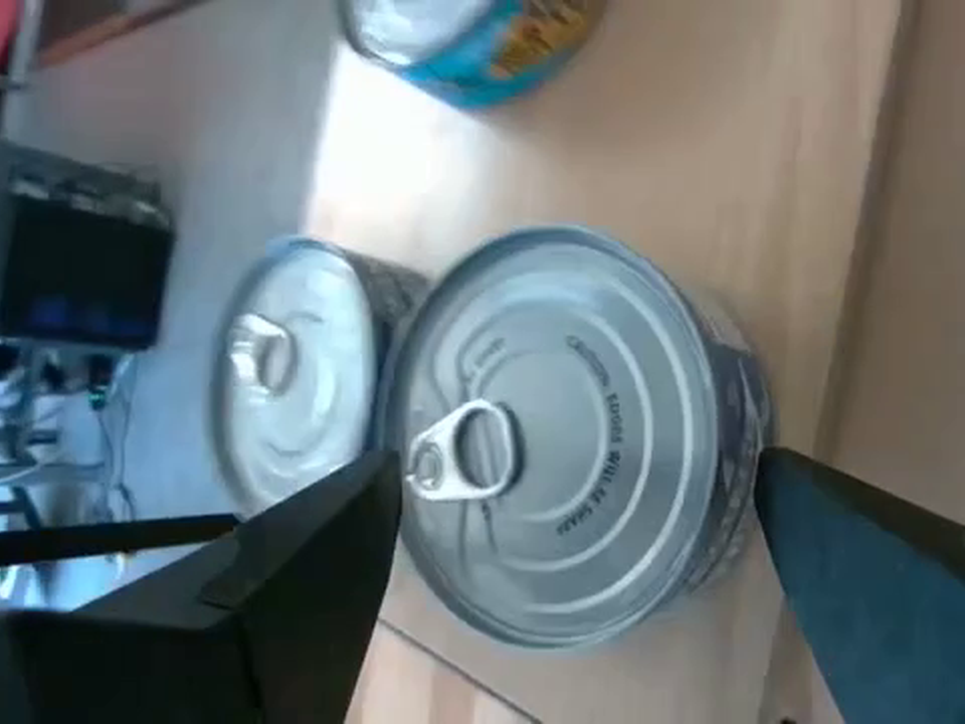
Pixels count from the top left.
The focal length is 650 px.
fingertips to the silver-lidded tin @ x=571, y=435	1.8 centimeters.
